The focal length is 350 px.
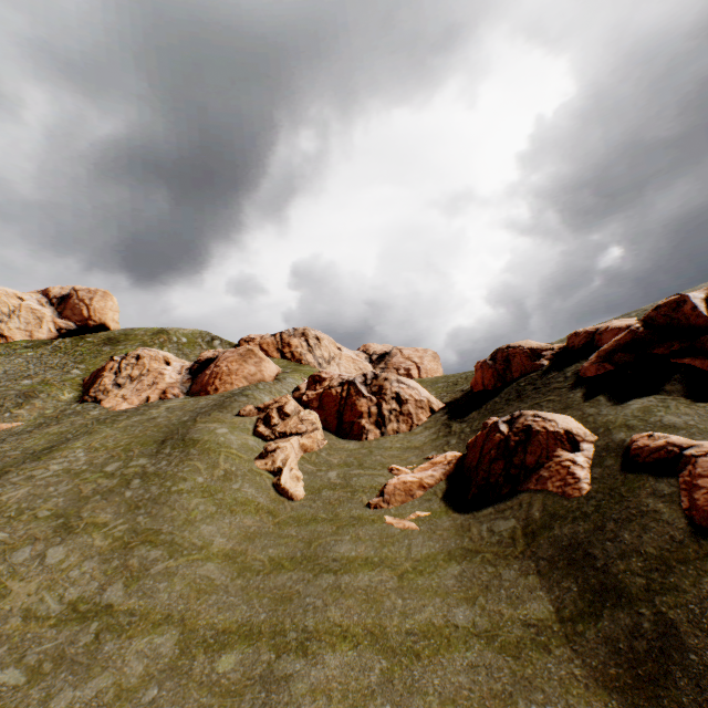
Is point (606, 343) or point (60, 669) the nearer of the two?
point (60, 669)

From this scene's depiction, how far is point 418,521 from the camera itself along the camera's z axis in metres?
15.0

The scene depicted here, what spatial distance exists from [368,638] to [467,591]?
323cm

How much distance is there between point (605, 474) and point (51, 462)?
1151 inches

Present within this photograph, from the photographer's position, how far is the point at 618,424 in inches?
562

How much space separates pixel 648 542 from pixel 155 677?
13.5 meters

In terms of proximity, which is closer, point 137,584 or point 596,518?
point 596,518

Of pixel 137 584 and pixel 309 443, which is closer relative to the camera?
pixel 137 584

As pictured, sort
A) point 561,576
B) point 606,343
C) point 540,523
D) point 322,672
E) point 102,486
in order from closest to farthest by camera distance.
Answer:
1. point 322,672
2. point 561,576
3. point 540,523
4. point 102,486
5. point 606,343

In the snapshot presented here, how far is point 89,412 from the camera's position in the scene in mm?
34312

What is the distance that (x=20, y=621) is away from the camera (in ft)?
37.9

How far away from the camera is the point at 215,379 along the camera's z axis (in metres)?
35.5

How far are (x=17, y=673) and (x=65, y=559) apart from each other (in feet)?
15.2

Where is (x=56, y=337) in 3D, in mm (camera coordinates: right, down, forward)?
(-51760, -2795, 61688)

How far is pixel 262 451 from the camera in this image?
21.9 m

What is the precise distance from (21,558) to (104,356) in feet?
153

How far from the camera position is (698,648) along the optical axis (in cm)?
682

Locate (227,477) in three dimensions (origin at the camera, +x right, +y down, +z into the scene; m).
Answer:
(-6.97, 6.79, 19.48)

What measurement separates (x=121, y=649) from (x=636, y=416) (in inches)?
771

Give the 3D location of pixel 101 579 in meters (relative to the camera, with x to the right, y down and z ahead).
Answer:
(-9.40, 8.37, 13.16)

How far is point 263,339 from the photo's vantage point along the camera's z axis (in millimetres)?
62938

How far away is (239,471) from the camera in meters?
20.1

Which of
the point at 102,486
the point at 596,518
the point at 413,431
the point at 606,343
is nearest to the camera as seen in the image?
the point at 596,518
